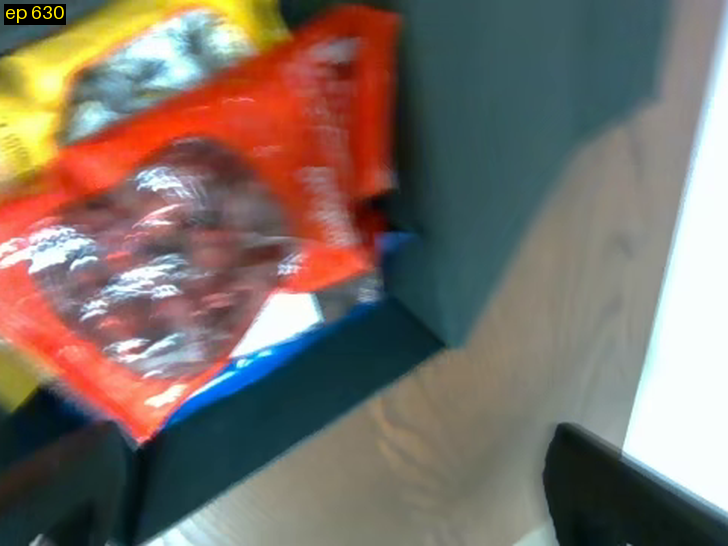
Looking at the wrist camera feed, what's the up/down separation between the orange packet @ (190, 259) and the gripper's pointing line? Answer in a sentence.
The orange packet @ (190, 259) is 1.1 centimetres up.
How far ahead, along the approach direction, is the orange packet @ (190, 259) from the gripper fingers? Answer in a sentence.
That'd be 6.4 centimetres.
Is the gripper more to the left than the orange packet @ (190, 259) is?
no
